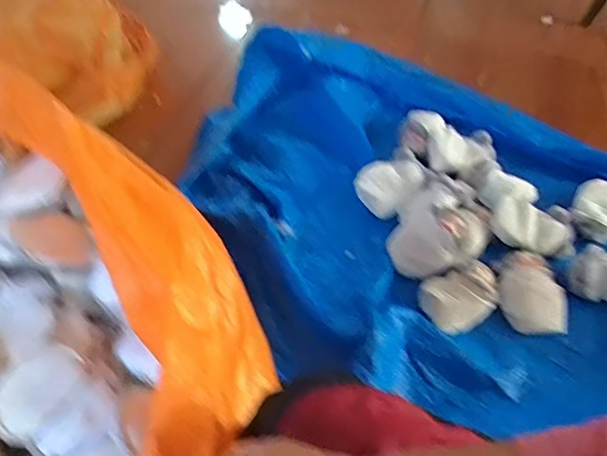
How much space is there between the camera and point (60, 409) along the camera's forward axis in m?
0.693

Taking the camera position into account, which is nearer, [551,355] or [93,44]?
[551,355]

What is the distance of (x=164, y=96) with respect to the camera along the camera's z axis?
1.547 m

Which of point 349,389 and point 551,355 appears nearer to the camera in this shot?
point 349,389

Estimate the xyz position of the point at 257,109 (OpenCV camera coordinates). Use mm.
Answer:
(-126, -324, 1373)

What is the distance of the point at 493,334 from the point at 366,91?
743 mm

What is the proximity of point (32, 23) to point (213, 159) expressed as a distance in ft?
2.145

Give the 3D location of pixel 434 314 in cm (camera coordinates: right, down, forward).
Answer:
(27.0, 17.8, 104.0)

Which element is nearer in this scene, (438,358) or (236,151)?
(438,358)

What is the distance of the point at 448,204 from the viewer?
1114 mm

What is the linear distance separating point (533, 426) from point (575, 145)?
0.718 m

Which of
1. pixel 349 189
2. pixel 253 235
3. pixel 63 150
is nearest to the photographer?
pixel 63 150

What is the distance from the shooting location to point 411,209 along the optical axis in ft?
3.819

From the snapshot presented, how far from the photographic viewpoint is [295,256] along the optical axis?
43.96 inches

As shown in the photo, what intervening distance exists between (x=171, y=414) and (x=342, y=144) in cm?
85.4

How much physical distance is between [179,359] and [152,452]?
4.54 inches

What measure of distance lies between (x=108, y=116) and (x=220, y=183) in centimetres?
47.7

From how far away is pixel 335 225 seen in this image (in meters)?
1.207

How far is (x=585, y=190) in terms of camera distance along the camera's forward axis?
3.930 ft

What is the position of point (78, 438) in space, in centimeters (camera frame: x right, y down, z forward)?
(-31.0, 29.0, 69.3)

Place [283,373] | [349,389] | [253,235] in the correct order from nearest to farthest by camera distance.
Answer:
1. [349,389]
2. [283,373]
3. [253,235]

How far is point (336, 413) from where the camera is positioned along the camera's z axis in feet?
1.549

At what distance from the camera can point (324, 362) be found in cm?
96.8
